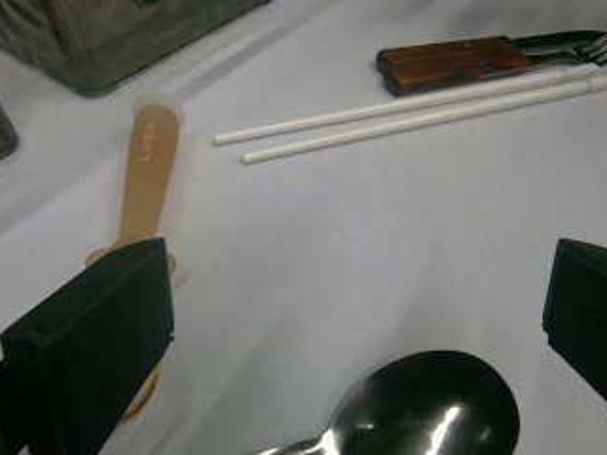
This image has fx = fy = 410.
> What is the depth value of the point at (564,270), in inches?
Around 3.0 inches
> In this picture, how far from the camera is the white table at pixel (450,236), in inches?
Around 6.6 inches
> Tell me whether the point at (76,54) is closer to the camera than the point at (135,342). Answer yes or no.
No
